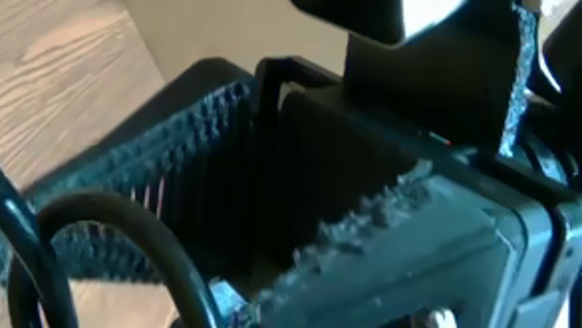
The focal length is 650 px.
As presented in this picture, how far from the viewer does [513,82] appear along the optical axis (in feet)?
0.47

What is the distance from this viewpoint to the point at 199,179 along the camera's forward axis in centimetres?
17.0

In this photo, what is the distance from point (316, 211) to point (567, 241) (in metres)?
0.06

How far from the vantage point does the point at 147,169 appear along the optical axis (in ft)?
0.52

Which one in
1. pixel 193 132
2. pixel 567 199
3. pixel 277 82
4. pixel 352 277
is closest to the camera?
pixel 352 277

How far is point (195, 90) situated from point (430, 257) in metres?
0.08

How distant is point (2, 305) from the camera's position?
1.928 ft

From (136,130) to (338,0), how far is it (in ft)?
0.19

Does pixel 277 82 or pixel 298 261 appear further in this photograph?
pixel 277 82

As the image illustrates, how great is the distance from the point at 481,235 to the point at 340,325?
0.096 ft

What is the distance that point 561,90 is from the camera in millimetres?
193

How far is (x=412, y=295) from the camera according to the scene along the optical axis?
11.6 cm

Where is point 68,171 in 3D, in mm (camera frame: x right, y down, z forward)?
(-52, 2, 146)

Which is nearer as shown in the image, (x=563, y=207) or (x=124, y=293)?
(x=563, y=207)

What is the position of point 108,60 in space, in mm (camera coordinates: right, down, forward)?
(-245, -138, 838)

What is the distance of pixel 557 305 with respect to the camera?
141 millimetres

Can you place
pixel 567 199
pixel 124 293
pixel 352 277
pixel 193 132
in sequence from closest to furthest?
pixel 352 277
pixel 567 199
pixel 193 132
pixel 124 293

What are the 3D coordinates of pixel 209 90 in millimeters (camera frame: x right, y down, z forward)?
(-21, -19, 165)

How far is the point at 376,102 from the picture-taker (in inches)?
6.72

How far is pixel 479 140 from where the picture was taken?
155 mm

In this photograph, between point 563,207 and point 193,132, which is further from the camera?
point 193,132
